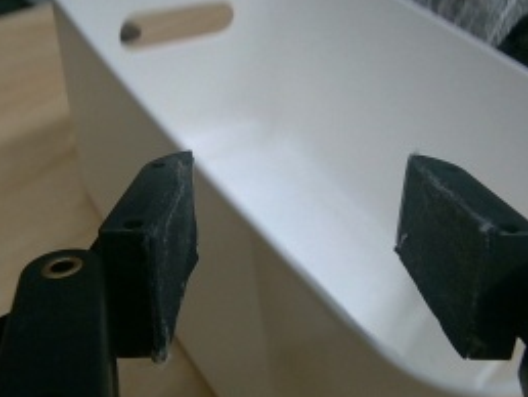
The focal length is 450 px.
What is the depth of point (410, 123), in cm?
29.2
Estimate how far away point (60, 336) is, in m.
0.055
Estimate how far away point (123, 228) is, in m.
0.069
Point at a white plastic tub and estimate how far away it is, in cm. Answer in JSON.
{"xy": [332, 84], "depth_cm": 32.7}
